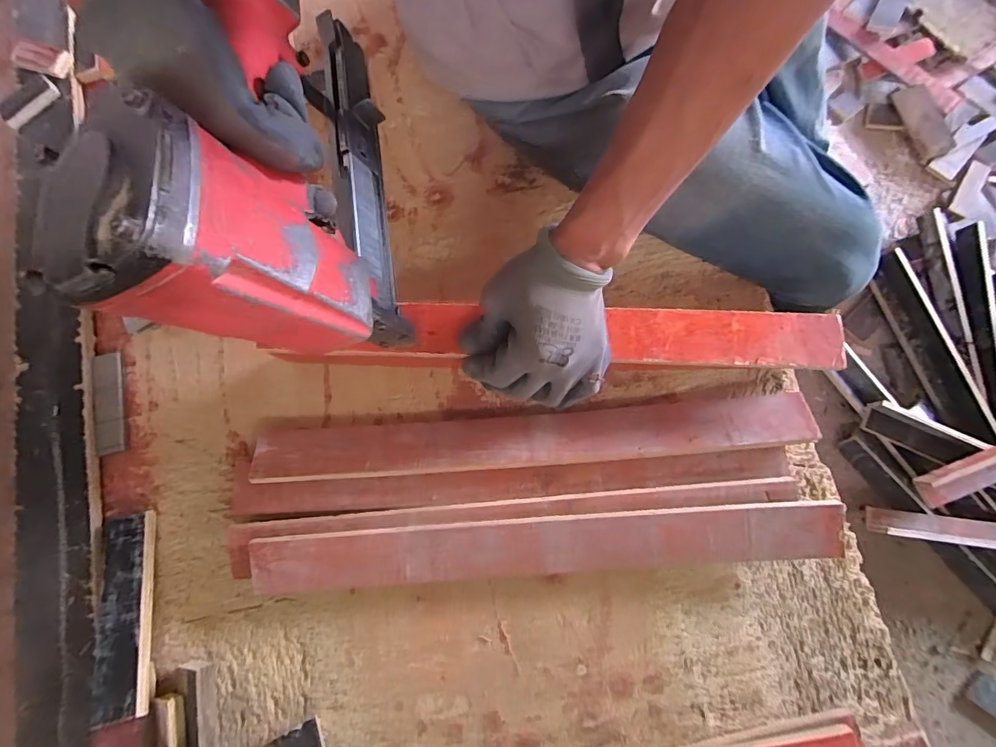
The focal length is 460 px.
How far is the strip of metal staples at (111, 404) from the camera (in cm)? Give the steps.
Endpoints: (106, 353), (111, 454)
True size: about 10.1 cm
Size in the image = sqrt((111 - 106)^2 + (454 - 353)^2) = 101 px
Distance = focal length * true size / size in the image = 460 * 10.1 / 101 = 46.0 cm
